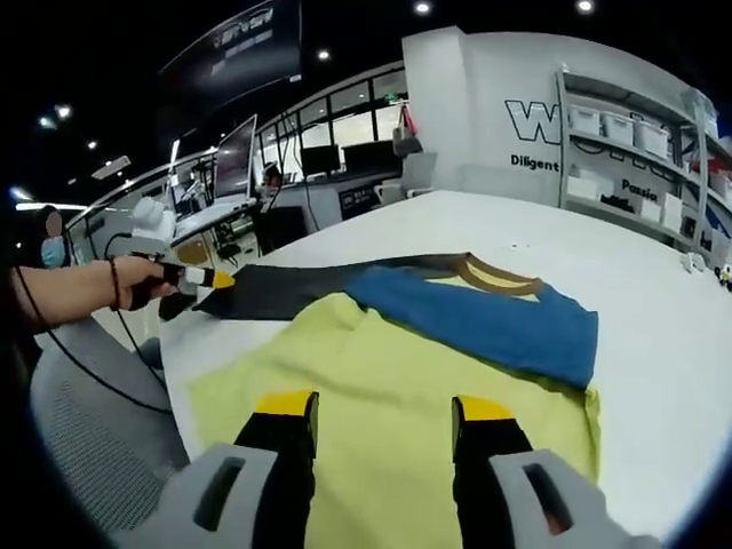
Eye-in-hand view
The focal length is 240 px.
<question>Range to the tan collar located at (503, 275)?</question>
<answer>About 33.5 cm.</answer>
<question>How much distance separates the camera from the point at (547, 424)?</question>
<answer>About 13.5 cm.</answer>
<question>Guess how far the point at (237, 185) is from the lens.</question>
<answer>About 55.1 cm.</answer>
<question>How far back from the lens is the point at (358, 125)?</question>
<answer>About 336.9 cm.</answer>
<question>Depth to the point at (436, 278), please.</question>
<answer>About 35.1 cm.</answer>
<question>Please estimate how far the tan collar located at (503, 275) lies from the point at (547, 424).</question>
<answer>About 24.4 cm.</answer>
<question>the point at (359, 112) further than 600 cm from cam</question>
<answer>No.</answer>
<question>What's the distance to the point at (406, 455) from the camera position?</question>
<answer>About 14.1 cm.</answer>
